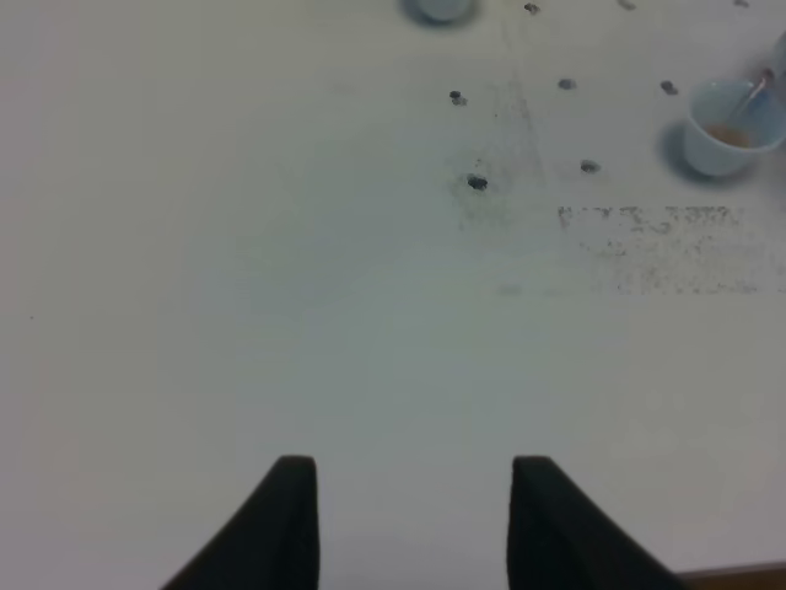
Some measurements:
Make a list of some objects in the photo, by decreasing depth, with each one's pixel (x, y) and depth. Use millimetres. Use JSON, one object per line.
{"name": "metal spoon", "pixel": [768, 76], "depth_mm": 439}
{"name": "white cup", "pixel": [763, 122], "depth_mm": 393}

